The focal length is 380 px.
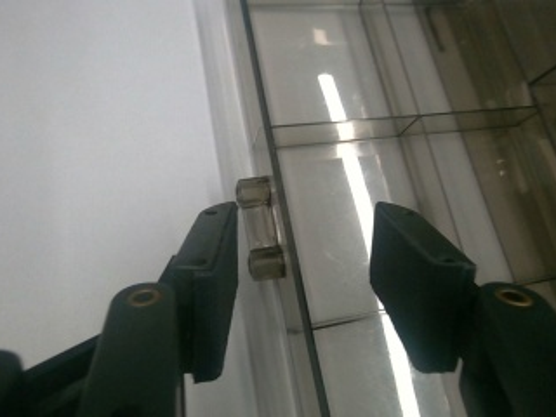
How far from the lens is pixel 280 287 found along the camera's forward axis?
0.138 metres

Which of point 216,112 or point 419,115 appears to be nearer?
point 216,112

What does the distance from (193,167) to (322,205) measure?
0.176ft

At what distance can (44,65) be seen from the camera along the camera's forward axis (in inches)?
5.68

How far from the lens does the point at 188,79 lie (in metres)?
0.158

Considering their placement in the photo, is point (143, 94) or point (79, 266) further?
point (143, 94)

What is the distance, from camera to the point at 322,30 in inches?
7.20

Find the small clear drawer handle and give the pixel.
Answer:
(259, 228)

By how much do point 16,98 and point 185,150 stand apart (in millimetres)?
65

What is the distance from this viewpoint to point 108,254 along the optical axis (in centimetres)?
13.0

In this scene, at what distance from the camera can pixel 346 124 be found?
0.170m

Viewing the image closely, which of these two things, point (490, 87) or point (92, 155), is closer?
point (92, 155)

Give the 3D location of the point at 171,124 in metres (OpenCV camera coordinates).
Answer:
(-0.043, -0.034, 0.150)

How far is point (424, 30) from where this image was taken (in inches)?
7.72

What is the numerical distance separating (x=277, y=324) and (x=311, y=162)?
67 millimetres

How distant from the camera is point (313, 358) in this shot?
5.23 inches

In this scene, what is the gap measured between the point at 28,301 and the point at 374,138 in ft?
0.486

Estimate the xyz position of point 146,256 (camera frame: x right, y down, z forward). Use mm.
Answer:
(-47, 17, 133)
